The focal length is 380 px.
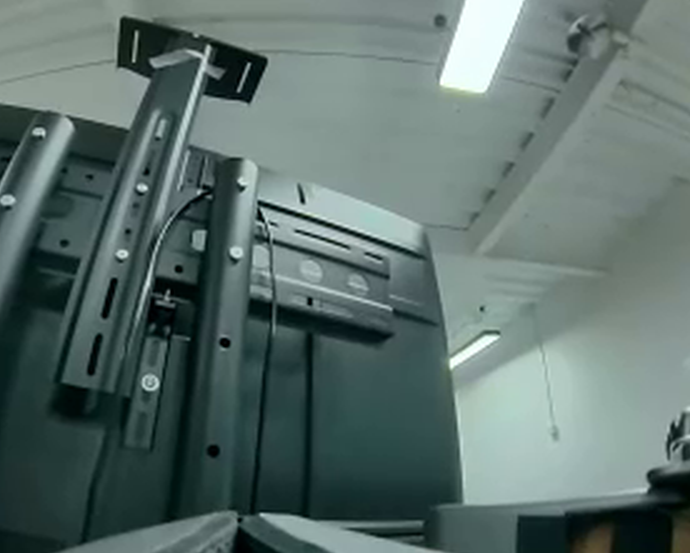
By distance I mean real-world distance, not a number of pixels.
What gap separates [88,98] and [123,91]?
0.222 metres

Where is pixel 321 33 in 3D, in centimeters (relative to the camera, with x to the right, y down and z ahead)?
(-5.6, -111.7, 166.4)

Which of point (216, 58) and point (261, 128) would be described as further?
point (261, 128)

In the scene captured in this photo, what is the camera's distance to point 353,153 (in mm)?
2332

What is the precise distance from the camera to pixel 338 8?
5.144ft

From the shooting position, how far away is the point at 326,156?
2.327 metres

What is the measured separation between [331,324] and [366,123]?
6.320 ft

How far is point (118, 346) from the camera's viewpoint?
0.288 m

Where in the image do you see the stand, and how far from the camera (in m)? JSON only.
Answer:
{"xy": [143, 251], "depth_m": 0.346}

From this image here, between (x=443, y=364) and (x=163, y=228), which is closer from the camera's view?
(x=163, y=228)

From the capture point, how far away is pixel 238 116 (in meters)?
2.001

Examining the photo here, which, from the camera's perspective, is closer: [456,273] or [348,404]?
[348,404]

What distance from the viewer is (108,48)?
1.476 m

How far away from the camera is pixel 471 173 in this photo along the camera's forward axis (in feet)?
8.354

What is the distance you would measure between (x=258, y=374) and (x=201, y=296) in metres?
0.153

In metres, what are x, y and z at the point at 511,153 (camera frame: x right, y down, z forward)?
(1.042, -0.761, 2.394)

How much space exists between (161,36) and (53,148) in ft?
1.230

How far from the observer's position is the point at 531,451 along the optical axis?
374.4 centimetres
